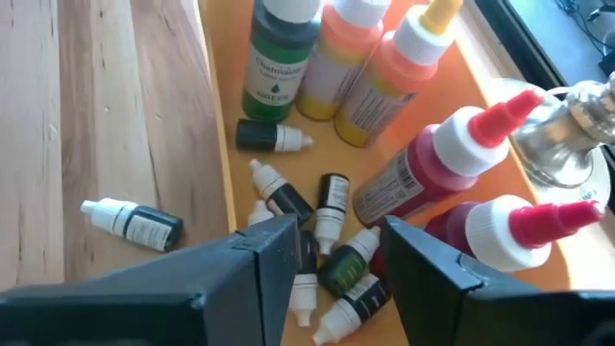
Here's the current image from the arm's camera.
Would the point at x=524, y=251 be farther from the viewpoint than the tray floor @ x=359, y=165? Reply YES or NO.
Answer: NO.
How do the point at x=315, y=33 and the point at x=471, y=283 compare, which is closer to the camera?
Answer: The point at x=471, y=283.
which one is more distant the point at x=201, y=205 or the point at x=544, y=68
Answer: The point at x=544, y=68.
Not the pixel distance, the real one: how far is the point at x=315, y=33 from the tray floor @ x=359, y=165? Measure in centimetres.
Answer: 9.6cm.
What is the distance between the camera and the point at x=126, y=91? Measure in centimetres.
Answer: 19.8cm.
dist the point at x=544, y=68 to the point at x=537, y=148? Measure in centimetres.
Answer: 16.0cm.
